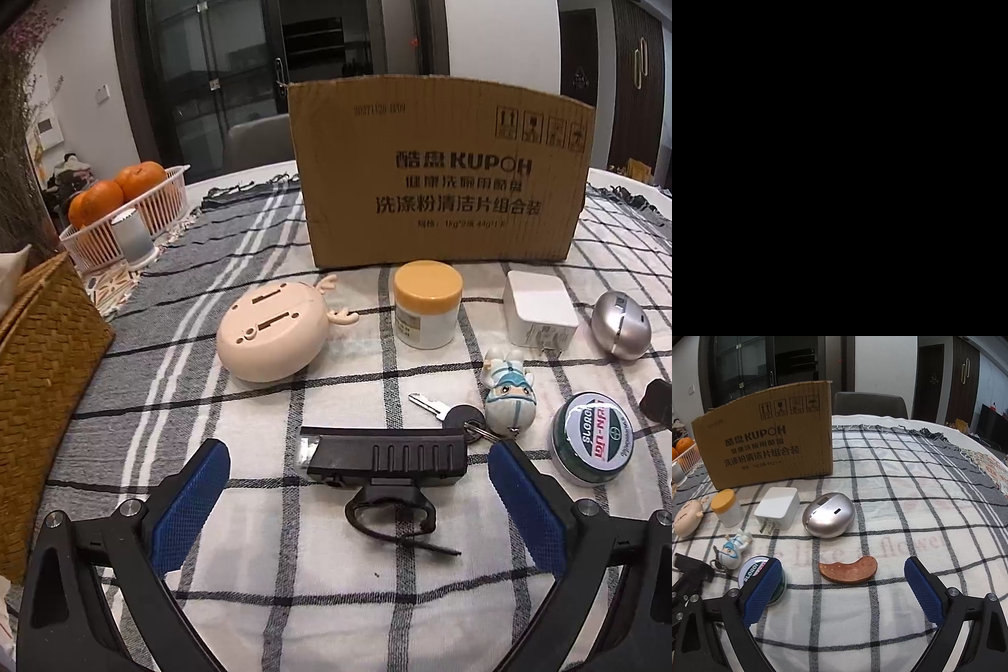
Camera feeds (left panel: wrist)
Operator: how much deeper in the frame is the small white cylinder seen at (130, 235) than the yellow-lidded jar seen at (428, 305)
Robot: 0.158 metres
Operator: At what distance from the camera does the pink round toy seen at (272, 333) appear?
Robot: 0.163 metres
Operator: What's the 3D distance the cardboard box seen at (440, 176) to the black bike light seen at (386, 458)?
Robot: 0.181 metres
